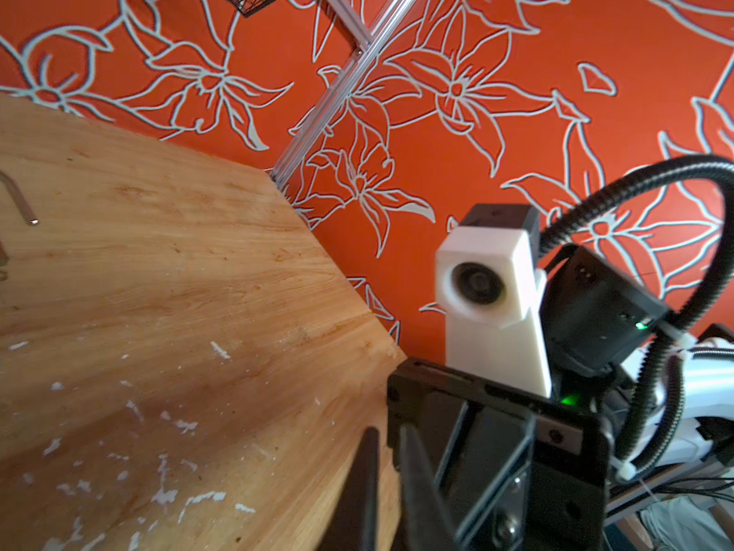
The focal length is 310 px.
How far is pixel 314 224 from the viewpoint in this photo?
86.2cm

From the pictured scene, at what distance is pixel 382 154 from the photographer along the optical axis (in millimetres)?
755

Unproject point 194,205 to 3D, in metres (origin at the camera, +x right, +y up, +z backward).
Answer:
(-0.284, 0.110, -0.529)

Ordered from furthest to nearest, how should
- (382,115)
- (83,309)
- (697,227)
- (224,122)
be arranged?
1. (382,115)
2. (224,122)
3. (697,227)
4. (83,309)

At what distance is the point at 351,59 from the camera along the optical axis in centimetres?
74.7

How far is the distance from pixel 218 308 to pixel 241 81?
458mm

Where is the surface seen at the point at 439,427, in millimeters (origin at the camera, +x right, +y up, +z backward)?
(31, -59, -130)

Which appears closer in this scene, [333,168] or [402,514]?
[402,514]

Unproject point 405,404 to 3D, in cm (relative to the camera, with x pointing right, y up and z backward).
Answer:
(2.0, -6.1, -15.8)

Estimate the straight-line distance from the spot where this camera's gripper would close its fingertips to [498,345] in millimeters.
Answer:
73

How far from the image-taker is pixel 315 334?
523mm

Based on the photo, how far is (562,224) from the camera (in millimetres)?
140

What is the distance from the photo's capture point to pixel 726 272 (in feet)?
0.43

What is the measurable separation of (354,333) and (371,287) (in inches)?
8.39

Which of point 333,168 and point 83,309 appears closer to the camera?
point 83,309

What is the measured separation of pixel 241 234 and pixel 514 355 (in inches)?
20.68

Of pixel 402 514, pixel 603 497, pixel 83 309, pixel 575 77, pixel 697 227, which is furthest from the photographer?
pixel 575 77

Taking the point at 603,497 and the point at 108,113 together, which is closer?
the point at 603,497

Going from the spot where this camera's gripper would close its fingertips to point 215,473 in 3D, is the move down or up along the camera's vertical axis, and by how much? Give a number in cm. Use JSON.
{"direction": "down", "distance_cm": 12.0}

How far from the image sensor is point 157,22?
1.575 feet

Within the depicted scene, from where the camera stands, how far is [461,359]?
0.515 ft

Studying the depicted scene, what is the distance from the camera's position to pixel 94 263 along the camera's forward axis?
0.35 m

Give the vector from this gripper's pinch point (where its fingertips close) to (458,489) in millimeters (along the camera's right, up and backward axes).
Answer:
(27, -22, -13)

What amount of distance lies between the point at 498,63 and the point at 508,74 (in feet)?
0.10

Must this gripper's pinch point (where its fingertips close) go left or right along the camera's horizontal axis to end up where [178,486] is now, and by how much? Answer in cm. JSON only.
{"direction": "left", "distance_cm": 16.1}

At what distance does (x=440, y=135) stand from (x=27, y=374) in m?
0.71

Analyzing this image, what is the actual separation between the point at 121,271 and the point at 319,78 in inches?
23.52
